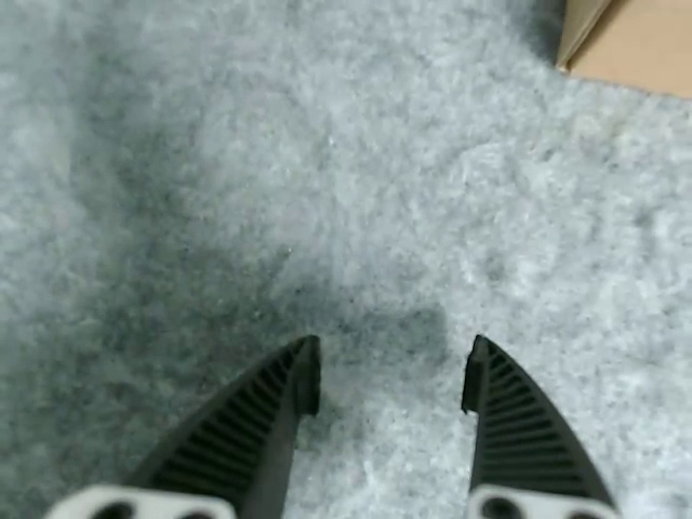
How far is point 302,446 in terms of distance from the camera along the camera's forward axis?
0.133m

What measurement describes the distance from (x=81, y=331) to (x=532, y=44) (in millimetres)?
157

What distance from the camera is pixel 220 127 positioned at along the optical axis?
0.471 ft

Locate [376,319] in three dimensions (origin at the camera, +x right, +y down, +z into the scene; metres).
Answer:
(0.005, 0.017, 0.137)

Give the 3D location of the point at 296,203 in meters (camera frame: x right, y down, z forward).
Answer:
(-0.018, -0.016, 0.140)

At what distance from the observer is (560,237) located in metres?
0.139

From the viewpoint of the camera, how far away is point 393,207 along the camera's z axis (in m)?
0.140

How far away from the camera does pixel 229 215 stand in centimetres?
14.0

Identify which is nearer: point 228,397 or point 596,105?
point 228,397

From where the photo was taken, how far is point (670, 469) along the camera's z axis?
0.132m

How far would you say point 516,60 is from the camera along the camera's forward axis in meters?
0.152

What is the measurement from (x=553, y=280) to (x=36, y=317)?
0.146 metres

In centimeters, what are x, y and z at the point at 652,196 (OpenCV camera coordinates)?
(8.5, -1.9, 14.1)

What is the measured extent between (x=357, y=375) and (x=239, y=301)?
0.128 feet

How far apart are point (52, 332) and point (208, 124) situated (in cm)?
7.3

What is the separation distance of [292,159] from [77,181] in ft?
0.207

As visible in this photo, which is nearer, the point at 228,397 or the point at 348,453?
the point at 228,397

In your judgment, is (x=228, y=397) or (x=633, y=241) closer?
(x=228, y=397)

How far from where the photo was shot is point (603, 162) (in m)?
0.146

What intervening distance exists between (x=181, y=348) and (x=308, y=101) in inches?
3.15

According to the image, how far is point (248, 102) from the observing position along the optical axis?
145 millimetres
